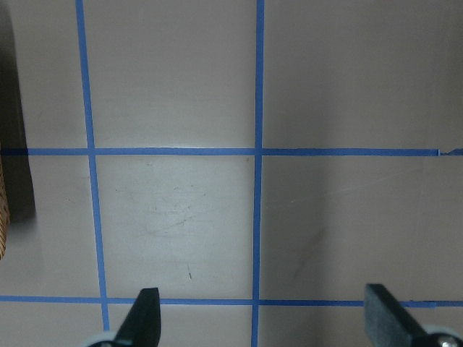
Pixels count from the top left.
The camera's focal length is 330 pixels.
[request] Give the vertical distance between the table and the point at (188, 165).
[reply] 0.0 centimetres
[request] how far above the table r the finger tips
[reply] 32.7 centimetres
